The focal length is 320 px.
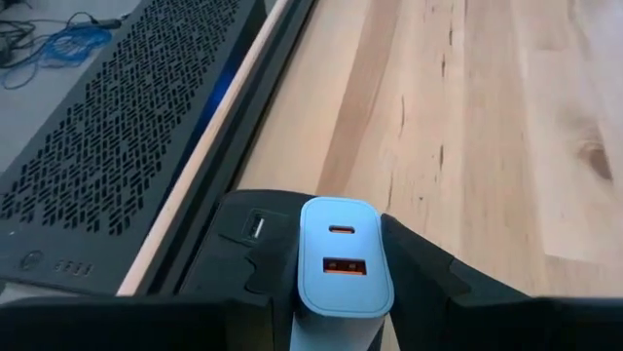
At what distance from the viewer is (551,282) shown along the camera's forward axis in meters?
0.166

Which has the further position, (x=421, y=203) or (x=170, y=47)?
(x=170, y=47)

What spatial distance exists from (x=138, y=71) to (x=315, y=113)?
44.0 centimetres

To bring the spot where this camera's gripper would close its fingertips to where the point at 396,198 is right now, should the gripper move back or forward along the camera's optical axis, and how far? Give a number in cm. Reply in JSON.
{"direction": "forward", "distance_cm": 9.0}

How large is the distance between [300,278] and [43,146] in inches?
21.72

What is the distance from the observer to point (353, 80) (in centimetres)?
26.0

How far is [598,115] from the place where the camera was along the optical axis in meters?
0.219

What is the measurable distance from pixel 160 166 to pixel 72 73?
5.044 feet

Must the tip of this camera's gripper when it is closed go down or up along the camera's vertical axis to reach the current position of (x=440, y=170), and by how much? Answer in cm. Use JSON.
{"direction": "up", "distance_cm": 2.5}

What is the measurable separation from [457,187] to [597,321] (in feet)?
0.575

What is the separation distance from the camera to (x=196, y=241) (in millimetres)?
178

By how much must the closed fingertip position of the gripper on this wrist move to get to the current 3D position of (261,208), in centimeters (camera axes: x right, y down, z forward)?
(-3.9, -0.3, 6.6)

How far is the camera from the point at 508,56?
0.258 metres

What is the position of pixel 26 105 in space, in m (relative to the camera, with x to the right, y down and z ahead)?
(-1.293, -0.329, 1.403)

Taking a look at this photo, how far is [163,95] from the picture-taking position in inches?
19.75

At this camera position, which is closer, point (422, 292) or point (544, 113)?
point (422, 292)

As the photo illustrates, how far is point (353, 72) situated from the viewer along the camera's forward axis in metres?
0.265

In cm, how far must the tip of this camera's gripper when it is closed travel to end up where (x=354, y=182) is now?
10.2

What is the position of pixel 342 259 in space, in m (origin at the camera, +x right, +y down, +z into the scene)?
(0.008, 0.024, 0.092)

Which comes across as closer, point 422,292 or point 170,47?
point 422,292

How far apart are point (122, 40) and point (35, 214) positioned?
366mm

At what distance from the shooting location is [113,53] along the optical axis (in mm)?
574

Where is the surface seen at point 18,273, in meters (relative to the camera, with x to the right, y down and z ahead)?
(-0.335, 0.107, 0.353)

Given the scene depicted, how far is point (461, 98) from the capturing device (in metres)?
0.239

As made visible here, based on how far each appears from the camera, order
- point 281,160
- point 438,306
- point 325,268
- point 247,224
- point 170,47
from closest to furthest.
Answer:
point 438,306 < point 325,268 < point 247,224 < point 281,160 < point 170,47

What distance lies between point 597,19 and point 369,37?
19.5 cm

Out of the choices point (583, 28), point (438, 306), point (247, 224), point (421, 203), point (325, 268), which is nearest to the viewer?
point (438, 306)
